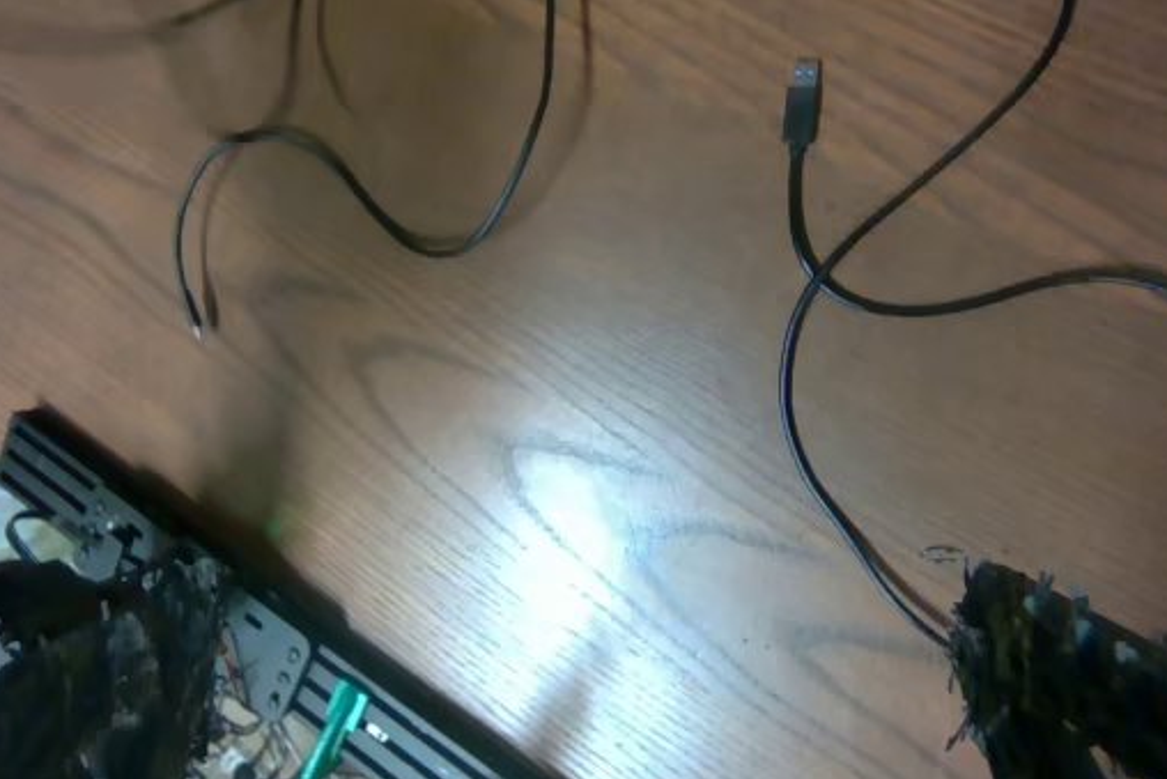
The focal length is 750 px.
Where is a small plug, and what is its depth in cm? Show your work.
Pixel: (807, 88)
Opposite edges: (798, 151), (807, 61)
Size in the image = √((807 − 798)² + (151 − 61)²) = 90 px
True size ≈ 4.4 cm
Distance from the camera = focal length × true size ÷ size in the image = 750 × 4.4 ÷ 90 = 36.7 cm
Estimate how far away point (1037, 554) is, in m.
0.354
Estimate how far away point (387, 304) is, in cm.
46.0
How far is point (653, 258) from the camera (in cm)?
40.3
